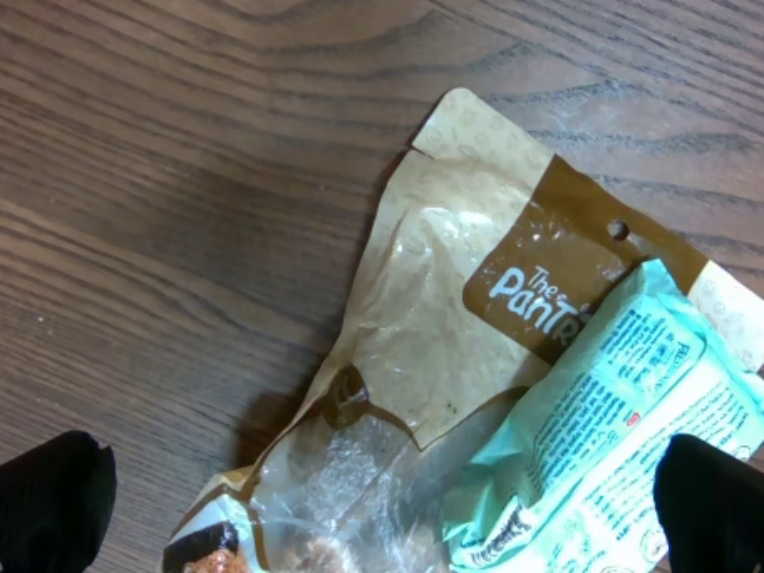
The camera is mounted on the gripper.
Q: From the jaws, how far left or right is the teal packet seen at (548, 508) in centimeters? Number only. Use signs: + is left.
A: -5.9
Q: Teleop question: on the wrist feed, do I drive up or down to aim at the teal packet seen at (548, 508)?
A: down
Q: Tell me how much farther the gripper must advance to line up with the teal packet seen at (548, 508). (in centimeters) Number only.
A: 5.0
